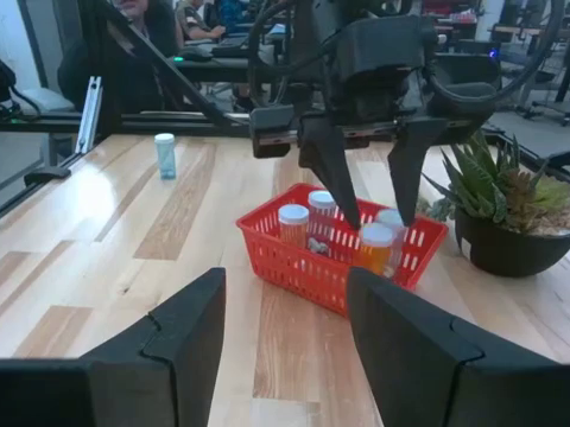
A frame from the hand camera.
Less than 15 inches from the camera: is that where the point at (195, 140) is?
nope
depth from camera for the point at (264, 186)
Answer in a sentence.
I'd estimate 21.2 inches.
how far away is the point at (153, 155) from the camera in this shot
Tell me briefly.
24.7 inches or so.
Which is the closer of the two, the point at (542, 212) or the point at (385, 82)? Answer in a sentence.
I'd say the point at (385, 82).
Determine whether the point at (201, 350) is positioned at a distance of less than 7 inches from the camera.
yep
Compute the norm of the vector from the point at (201, 350) to the point at (385, 82). Answer in a sentence.
The distance is about 9.8 inches.
56 inches: is the point at (11, 141) farther than that from the camera?
yep
